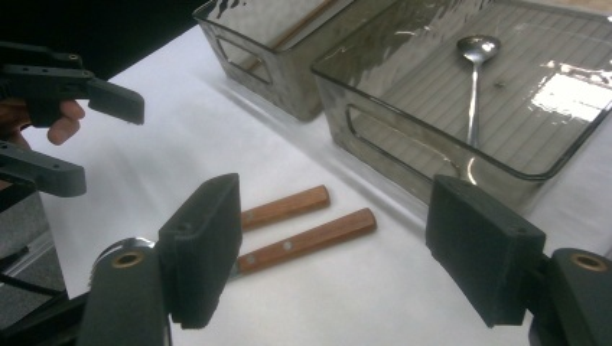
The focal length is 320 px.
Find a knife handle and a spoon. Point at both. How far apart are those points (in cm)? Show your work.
Knife handle: pixel (354, 225), depth ≈ 21.1 cm
Spoon: pixel (478, 46), depth ≈ 29.2 cm
Offset in the image plane ≈ 20.1 cm
Depth offset = 29.2 - 21.1 = 8.1 cm
Distance = sqrt(offset in the image plane^2 + depth offset^2) = sqrt(20.1^2 + 8.1^2) = 21.7 cm
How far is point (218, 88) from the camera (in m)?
0.362
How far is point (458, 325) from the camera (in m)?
0.172
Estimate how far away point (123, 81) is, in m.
0.424
